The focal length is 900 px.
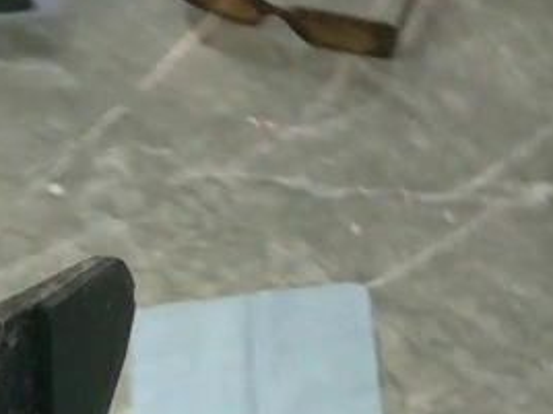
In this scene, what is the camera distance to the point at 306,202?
529 millimetres

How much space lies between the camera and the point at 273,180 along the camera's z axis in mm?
537

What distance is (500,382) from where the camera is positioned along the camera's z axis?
1.570 ft

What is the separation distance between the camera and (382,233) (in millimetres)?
516

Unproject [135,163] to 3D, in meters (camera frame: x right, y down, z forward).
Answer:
(-0.081, -0.026, 0.552)

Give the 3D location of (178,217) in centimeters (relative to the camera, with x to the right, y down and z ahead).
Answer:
(-5.4, 0.6, 53.6)

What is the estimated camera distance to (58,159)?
55.8cm

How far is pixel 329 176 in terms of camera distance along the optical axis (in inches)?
20.99

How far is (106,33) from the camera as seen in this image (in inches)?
23.10

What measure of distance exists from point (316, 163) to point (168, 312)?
0.394 feet

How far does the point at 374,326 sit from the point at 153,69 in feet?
0.702

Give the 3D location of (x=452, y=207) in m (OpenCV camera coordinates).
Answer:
(0.104, 0.000, 0.517)

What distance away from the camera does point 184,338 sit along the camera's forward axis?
51.0 centimetres

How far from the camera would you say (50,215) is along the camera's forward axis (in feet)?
1.793

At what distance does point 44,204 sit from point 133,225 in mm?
54

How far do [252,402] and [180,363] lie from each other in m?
0.046

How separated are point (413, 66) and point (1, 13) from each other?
262mm
